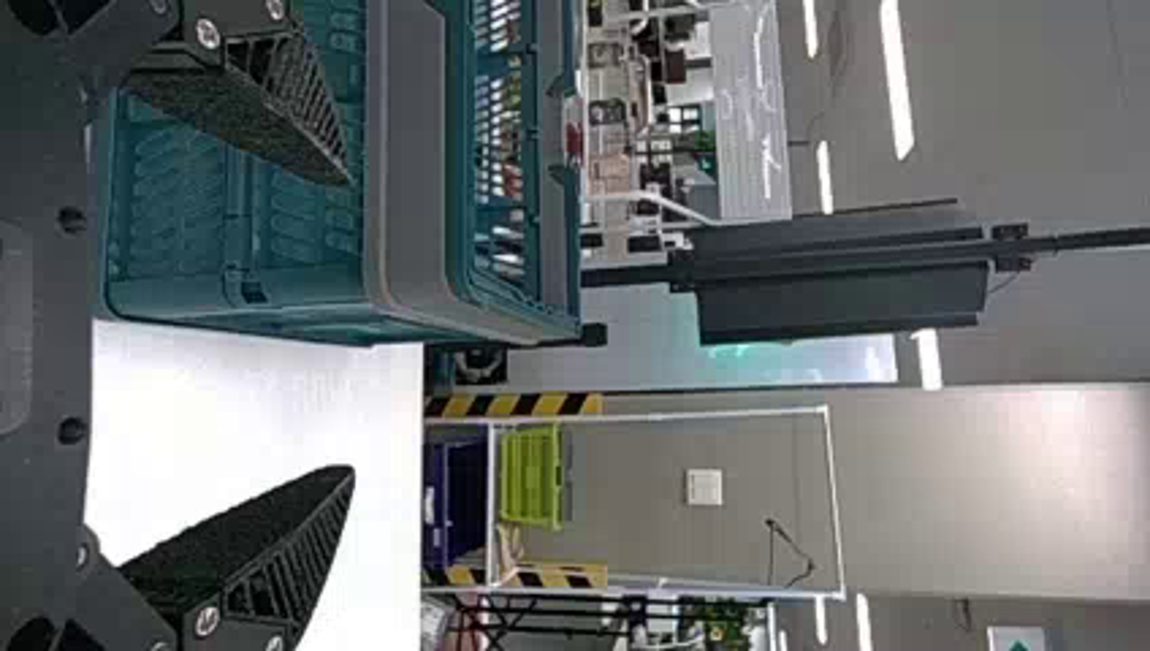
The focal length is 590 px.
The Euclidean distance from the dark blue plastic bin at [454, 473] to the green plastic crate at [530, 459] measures 25.6 centimeters.
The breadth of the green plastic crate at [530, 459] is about 21.1 centimeters.
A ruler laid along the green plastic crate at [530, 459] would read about 32.0 centimeters.
